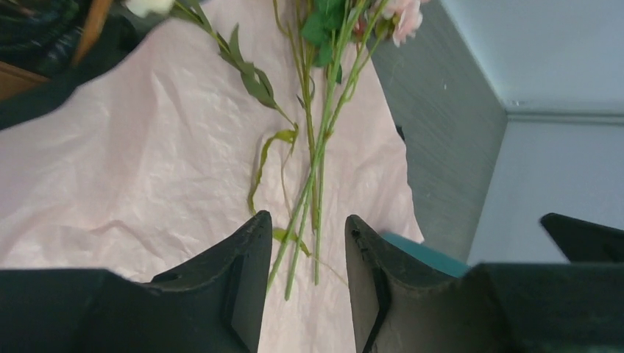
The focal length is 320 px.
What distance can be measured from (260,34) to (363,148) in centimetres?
21.6

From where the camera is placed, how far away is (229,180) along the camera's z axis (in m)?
0.32

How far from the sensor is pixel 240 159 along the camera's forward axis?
0.33 meters

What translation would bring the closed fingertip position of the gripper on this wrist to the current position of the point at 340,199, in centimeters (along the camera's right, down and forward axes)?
(4.2, 1.2, 29.7)

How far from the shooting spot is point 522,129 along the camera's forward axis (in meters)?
0.87

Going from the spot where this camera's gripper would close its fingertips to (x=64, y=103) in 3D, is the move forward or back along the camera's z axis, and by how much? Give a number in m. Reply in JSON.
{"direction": "forward", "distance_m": 0.038}

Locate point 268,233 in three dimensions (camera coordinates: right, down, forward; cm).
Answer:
(-1.8, 2.3, 13.5)

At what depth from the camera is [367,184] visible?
18.77 inches

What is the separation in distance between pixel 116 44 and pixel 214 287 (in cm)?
21.2

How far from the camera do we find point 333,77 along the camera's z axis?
1.211ft

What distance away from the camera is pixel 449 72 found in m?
0.60

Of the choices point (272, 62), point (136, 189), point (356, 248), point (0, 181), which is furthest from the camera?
point (272, 62)

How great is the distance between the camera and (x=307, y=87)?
1.154ft

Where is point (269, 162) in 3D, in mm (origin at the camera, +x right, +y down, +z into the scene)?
(-47, -18, 353)

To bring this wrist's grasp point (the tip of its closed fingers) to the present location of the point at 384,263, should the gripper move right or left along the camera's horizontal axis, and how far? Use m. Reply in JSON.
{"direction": "right", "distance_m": 0.021}

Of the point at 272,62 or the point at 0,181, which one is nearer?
the point at 0,181

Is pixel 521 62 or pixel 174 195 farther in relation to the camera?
pixel 521 62

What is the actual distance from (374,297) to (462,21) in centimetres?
67.3

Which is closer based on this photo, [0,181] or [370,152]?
[0,181]

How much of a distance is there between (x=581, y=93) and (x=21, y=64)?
94.4 centimetres

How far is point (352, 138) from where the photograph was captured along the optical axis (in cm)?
44.3

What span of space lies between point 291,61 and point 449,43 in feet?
1.26

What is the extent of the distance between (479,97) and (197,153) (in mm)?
667

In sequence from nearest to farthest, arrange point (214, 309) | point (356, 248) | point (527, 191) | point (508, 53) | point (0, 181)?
point (214, 309) < point (356, 248) < point (0, 181) < point (508, 53) < point (527, 191)

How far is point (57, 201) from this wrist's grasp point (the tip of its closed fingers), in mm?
165

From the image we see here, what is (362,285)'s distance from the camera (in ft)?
0.30

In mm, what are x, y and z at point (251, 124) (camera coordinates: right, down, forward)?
(-63, -56, 330)
